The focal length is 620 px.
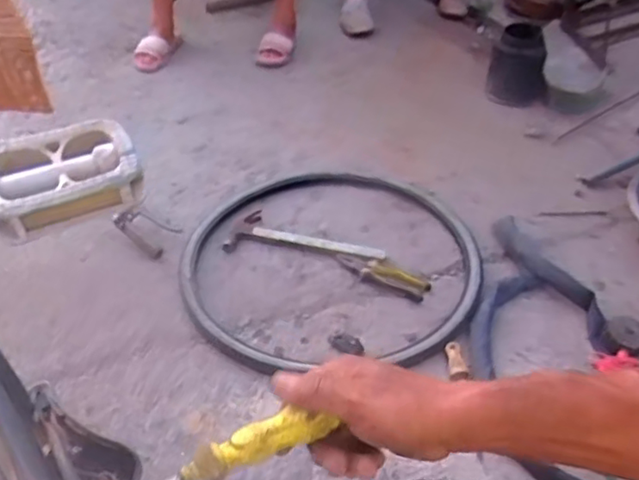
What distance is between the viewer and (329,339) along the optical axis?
3.638 ft

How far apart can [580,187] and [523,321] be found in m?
0.481

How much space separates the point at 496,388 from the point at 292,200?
3.373 ft

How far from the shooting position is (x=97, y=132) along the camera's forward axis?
1.296ft

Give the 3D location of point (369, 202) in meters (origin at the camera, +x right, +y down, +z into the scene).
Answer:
(0.110, -0.080, 1.402)

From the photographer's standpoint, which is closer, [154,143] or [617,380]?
[617,380]

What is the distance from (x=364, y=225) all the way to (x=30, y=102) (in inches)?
27.10

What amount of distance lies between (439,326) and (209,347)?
426 millimetres

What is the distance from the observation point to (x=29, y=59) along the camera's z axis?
1063 mm

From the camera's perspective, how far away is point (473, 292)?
1.172 metres

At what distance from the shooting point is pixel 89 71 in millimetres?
1939

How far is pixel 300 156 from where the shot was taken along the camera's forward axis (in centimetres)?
155.7

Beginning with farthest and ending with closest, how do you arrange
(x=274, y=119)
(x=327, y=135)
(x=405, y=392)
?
(x=274, y=119) → (x=327, y=135) → (x=405, y=392)

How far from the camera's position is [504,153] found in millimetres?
1565

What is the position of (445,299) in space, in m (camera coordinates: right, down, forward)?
(0.242, 0.118, 1.184)

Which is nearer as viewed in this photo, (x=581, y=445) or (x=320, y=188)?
(x=581, y=445)

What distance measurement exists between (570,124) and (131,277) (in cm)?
120.7

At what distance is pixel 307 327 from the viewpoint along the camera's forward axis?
1.144 m

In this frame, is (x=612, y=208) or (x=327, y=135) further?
(x=327, y=135)

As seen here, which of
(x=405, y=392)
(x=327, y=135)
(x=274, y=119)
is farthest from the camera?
(x=274, y=119)

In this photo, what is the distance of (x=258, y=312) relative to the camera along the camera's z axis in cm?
118.0

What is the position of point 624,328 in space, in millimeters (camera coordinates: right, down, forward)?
(547, 162, 1098)

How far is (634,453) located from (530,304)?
0.784 metres
